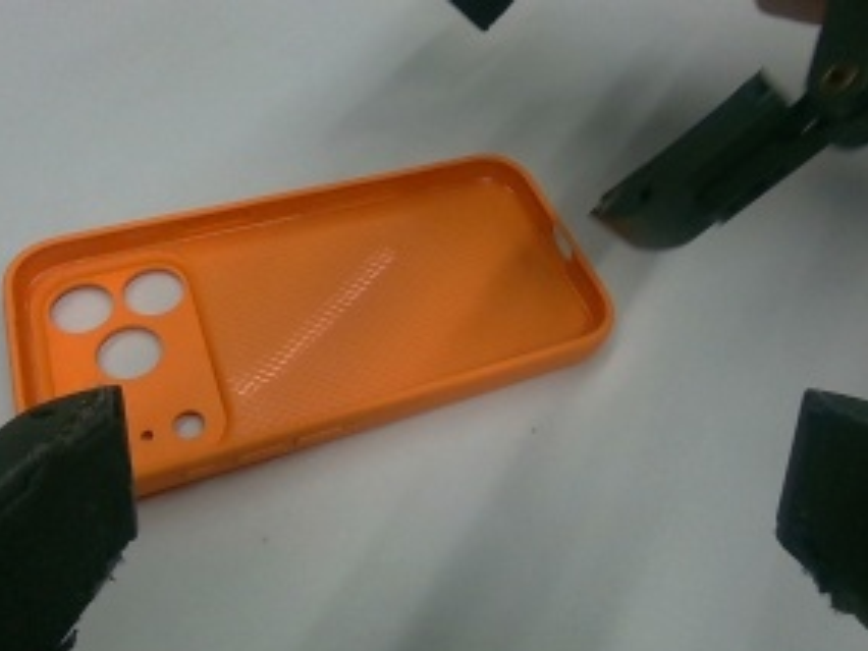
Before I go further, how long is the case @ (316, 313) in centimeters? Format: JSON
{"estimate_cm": 15.9}
